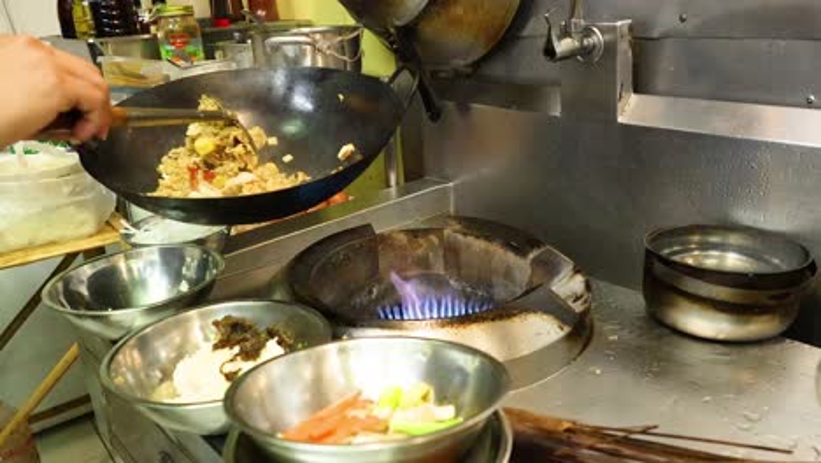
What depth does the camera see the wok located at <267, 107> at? 1321 mm.
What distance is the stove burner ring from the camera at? 1199 mm.
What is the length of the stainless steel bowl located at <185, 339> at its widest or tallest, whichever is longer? 214 mm.
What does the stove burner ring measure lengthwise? 134 mm.
